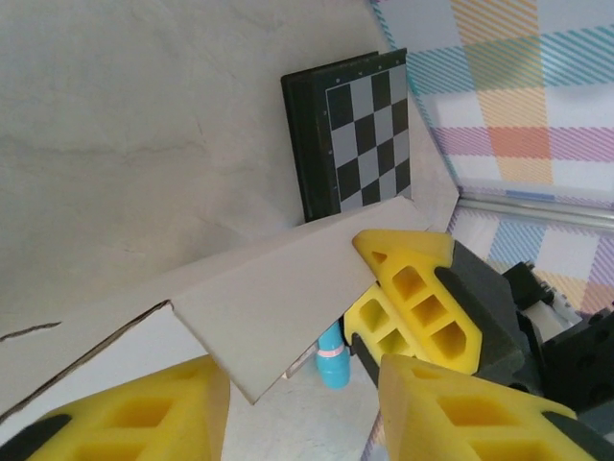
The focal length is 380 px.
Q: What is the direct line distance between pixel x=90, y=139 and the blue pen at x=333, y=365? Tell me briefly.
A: approx 37.8 cm
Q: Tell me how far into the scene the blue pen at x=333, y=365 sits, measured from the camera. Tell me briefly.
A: About 48.6 cm from the camera.
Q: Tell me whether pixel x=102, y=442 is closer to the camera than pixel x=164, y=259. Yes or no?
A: Yes.
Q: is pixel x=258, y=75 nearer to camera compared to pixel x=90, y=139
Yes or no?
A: No.
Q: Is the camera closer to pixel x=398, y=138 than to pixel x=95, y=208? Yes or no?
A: No.
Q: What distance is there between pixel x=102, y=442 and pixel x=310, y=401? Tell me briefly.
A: Estimated: 51.4 cm.
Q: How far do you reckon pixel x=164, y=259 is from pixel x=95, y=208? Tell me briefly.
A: About 7.1 cm.
